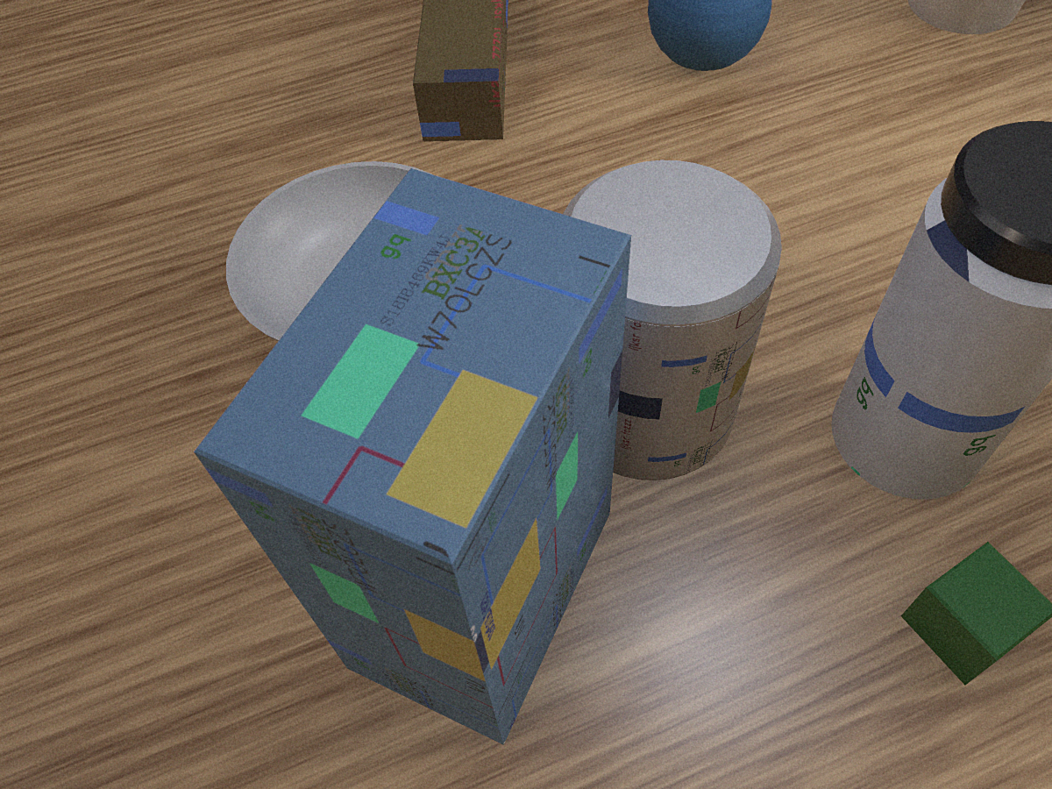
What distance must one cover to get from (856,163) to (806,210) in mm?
46

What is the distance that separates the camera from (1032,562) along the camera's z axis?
33.8 cm

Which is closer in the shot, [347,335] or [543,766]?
[347,335]

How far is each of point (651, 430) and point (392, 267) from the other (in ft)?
0.465

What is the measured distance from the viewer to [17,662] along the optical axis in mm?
334

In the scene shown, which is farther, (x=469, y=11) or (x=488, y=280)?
(x=469, y=11)

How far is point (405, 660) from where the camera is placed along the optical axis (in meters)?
0.270

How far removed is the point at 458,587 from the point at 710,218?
0.539 ft

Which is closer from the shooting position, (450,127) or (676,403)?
(676,403)

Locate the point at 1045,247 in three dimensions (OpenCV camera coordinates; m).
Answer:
(0.139, -0.039, 0.238)

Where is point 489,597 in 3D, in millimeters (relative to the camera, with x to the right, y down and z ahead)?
(-9, 49, 216)

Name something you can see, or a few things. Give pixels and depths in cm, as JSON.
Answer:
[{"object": "box", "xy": [439, 442], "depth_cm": 19.2}, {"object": "cube", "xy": [977, 612], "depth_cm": 29.8}]

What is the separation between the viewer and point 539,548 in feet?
0.824

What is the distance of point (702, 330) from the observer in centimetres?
27.9

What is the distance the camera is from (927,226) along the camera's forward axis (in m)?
0.269

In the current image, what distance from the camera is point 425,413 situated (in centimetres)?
19.6

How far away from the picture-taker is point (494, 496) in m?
0.189
